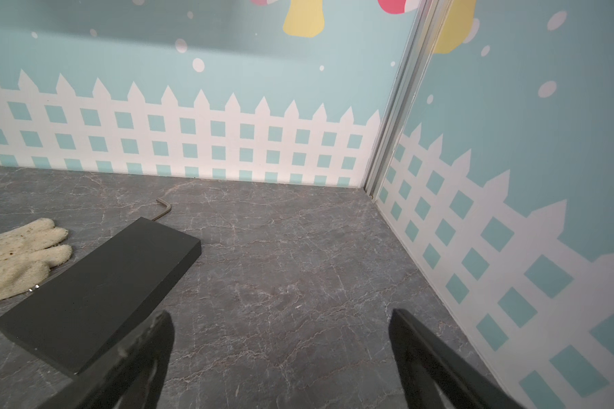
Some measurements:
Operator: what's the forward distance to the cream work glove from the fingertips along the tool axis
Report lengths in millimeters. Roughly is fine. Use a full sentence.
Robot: Along where the gripper points, the separation between its tips and the cream work glove is 128 millimeters.
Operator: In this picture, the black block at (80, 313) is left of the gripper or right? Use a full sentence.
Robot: Horizontally, the black block is offset from the gripper to the left.
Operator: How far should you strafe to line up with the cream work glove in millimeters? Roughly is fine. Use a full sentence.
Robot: The side offset from the fingertips to the cream work glove works out to 281 millimeters left.
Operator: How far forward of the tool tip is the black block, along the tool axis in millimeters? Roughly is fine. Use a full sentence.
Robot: The forward offset of the black block from the gripper's fingertips along the tool axis is 85 millimeters.
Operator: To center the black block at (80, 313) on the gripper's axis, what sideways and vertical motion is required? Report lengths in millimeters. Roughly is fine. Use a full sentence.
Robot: To center the black block at (80, 313) on the tool axis, the gripper moves 185 millimeters left and 101 millimeters down.
